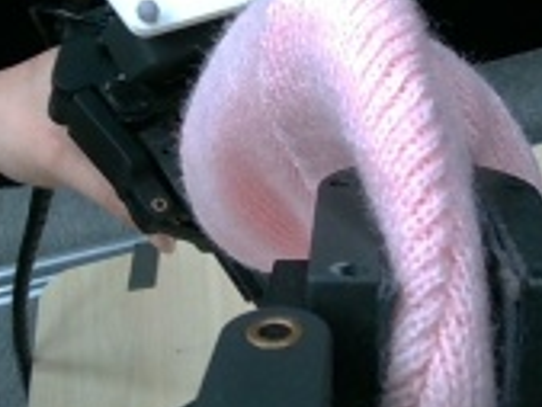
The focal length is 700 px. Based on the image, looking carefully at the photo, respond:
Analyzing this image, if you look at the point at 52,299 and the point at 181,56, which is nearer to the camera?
the point at 181,56

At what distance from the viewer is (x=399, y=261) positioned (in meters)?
0.081

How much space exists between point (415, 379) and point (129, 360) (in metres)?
0.461

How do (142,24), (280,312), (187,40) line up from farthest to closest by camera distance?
(187,40), (142,24), (280,312)

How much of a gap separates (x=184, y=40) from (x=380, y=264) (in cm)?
17.4

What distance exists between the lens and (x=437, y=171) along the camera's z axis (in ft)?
0.268

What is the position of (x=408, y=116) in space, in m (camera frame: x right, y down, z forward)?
(0.017, -0.011, 0.084)

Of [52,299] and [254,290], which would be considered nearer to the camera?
[254,290]

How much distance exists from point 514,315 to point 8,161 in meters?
0.262

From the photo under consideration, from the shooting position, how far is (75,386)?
1.678ft

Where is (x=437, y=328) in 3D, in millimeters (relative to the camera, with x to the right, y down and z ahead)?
(19, 14, 77)

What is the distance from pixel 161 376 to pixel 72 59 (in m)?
0.302

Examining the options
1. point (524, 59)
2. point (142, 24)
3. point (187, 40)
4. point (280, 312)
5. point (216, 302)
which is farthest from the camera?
point (524, 59)

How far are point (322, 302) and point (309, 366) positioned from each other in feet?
0.041

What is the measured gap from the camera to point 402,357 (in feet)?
0.256

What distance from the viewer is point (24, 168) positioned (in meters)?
0.293

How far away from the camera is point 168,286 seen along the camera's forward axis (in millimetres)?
546

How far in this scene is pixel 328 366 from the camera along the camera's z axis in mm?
66

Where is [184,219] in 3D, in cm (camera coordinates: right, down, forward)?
(-3.0, 0.5, 25.2)

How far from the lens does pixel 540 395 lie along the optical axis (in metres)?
0.077

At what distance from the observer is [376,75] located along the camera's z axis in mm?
85

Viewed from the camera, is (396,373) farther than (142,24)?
No

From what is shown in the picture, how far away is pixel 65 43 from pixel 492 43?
110.2 cm
